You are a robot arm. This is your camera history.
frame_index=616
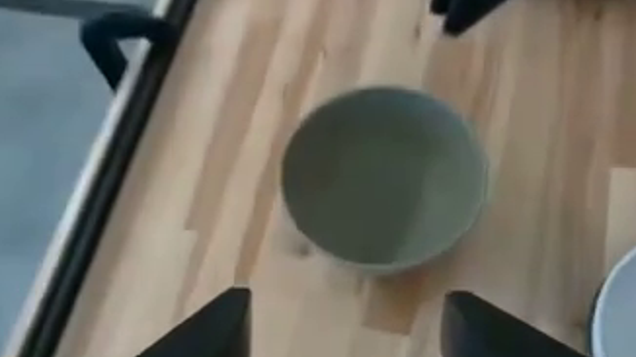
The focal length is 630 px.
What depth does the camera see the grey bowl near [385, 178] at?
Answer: In this image, the depth of the grey bowl near [385, 178] is roughly 51.5cm.
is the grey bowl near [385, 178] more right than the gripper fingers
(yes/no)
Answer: Yes.
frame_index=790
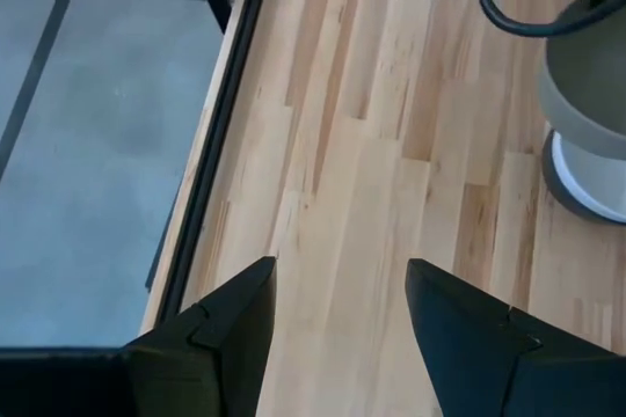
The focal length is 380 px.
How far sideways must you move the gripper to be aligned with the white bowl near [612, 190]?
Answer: To line the gripper up with the white bowl near [612, 190], it needs to move 30.0cm right.
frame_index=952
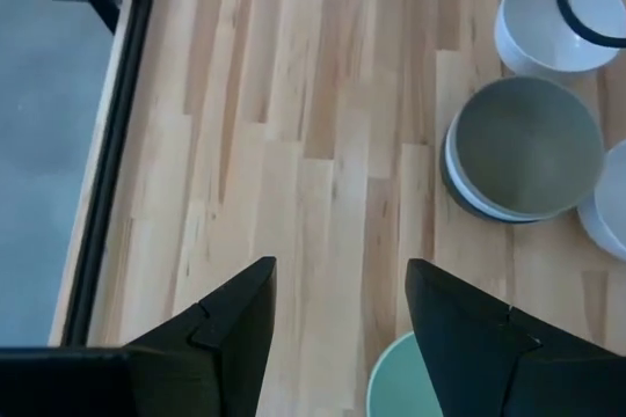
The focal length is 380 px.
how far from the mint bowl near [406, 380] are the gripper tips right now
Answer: Distance from the claw tips to the mint bowl near [406, 380] is estimated at 33.6cm.
